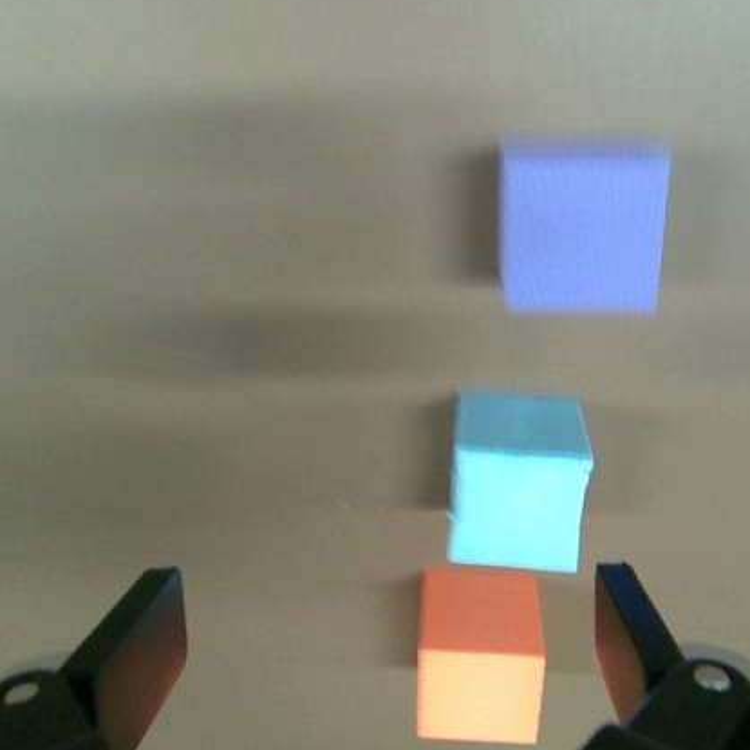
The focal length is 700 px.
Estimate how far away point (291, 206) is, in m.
0.334
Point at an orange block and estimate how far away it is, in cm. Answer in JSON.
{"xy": [481, 678], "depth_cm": 35.9}
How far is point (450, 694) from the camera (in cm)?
36.3
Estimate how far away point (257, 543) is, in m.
0.403
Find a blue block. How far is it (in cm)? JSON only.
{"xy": [519, 479], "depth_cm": 31.6}
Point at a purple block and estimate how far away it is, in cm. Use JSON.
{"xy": [582, 225], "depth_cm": 27.2}
